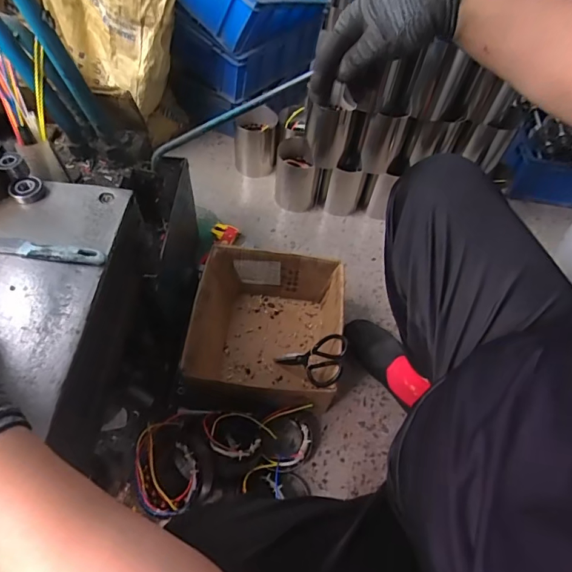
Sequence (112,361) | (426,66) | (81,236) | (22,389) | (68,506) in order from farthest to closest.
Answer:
1. (426,66)
2. (112,361)
3. (81,236)
4. (22,389)
5. (68,506)

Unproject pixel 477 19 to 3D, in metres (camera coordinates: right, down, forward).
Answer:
(0.189, -0.263, 0.408)

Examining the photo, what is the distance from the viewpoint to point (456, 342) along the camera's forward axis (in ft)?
1.763

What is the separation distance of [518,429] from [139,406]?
0.673m

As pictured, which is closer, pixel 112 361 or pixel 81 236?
pixel 81 236

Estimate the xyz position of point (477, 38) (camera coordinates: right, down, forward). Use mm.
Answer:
(200, -258, 432)

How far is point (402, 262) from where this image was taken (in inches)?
22.07

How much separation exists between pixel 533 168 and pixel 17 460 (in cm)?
137.0

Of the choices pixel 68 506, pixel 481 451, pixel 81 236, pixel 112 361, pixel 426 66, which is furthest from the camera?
pixel 426 66

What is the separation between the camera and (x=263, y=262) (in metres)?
0.916

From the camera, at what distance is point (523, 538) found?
0.256 metres

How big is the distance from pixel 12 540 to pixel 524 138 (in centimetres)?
145.1

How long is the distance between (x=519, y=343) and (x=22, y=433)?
43.1 centimetres

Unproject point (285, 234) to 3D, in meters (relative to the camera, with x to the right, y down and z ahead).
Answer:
(-0.003, -0.141, 1.140)

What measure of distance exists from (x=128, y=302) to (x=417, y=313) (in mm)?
426

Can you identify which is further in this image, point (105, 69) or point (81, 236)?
point (105, 69)

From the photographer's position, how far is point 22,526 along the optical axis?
0.253 m

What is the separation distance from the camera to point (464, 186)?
52.1 cm

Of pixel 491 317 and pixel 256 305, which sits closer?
pixel 491 317

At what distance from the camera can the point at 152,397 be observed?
816 mm

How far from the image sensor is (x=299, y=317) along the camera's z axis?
3.205 ft

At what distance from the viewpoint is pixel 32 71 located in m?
0.585

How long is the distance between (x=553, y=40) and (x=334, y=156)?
101.2cm
